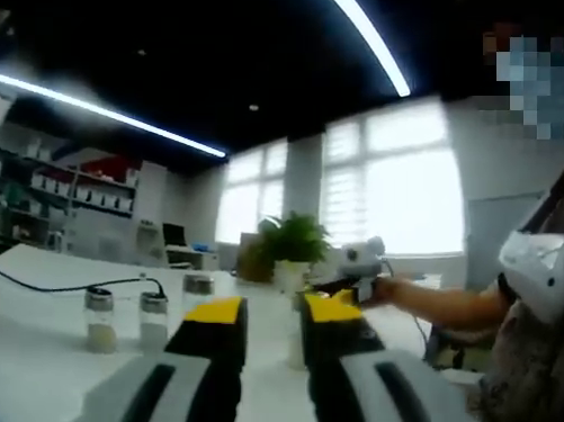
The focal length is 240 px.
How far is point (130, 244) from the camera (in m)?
1.320
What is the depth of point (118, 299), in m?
0.454
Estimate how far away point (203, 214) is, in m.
5.070
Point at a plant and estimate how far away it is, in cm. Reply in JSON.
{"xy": [295, 239], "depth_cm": 109.3}
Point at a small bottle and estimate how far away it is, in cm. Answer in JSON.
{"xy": [97, 298], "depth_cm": 22.5}
